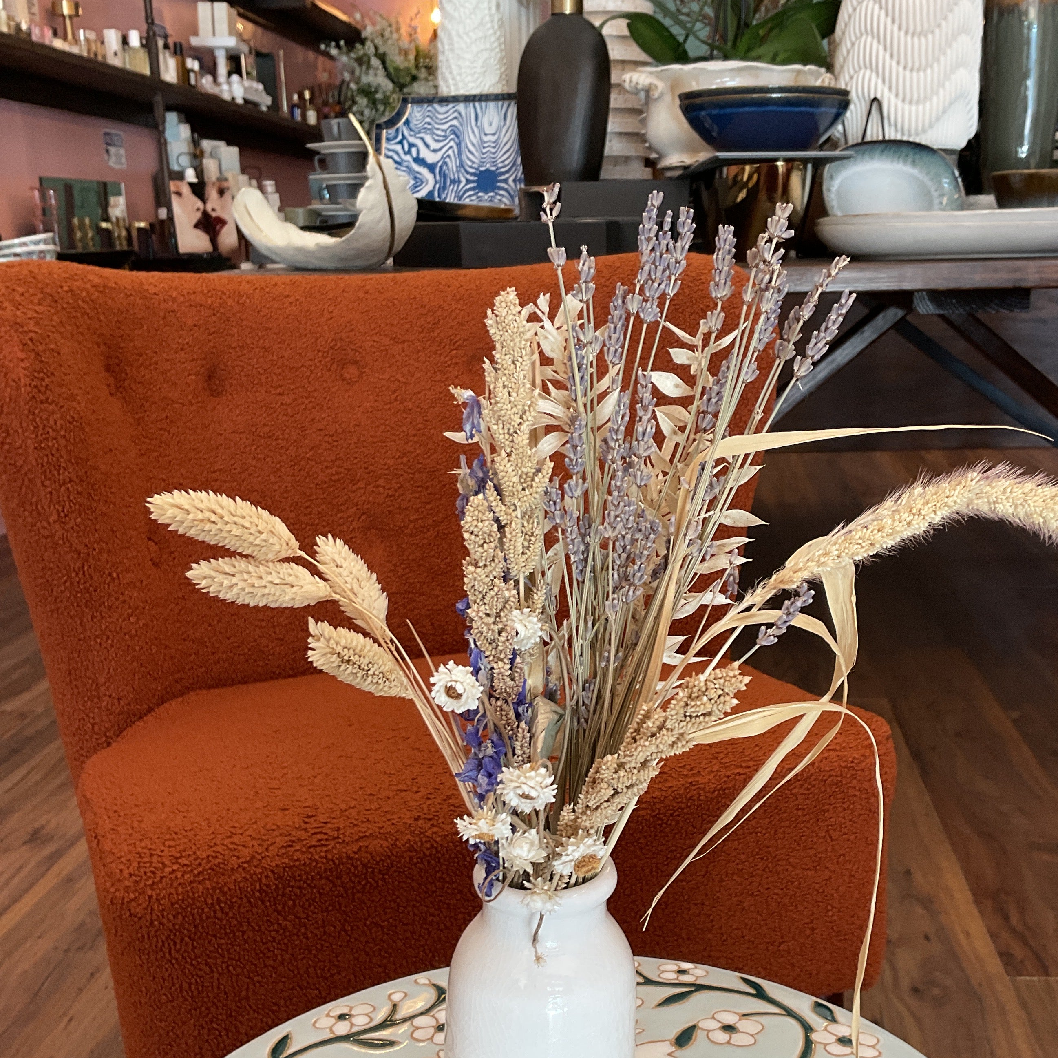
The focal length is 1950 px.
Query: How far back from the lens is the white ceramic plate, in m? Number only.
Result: 1.91
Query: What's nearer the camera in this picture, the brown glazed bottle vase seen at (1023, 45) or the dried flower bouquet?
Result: dried flower bouquet
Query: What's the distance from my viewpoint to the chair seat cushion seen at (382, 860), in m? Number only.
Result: 1.28
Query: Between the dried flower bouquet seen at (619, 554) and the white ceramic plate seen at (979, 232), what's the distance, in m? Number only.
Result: 1.11
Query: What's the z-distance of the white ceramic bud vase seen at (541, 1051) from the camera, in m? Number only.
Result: 0.97
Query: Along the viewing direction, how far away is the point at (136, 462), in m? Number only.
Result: 1.45
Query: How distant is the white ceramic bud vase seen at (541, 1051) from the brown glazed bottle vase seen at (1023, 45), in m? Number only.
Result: 1.55
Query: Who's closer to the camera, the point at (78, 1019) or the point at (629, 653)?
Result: point at (629, 653)
